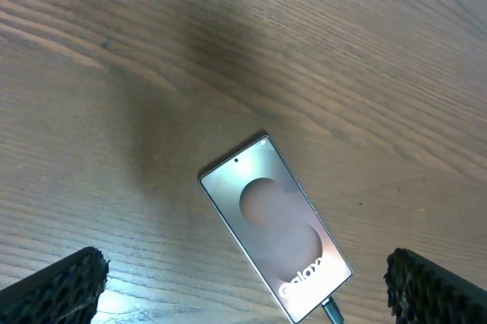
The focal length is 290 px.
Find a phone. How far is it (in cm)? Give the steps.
Location: (252, 189)
Endpoints: (231, 155), (323, 300)
Size in pixels = sqrt((323 - 231)**2 + (300 - 155)**2) = 172 px
Physical size ~ 15.9 cm
Distance from the camera = focal length * physical size / size in pixels = 290 * 15.9 / 172 = 26.8 cm
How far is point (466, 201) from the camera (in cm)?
35.1
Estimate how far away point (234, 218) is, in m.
0.26
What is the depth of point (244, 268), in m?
0.26
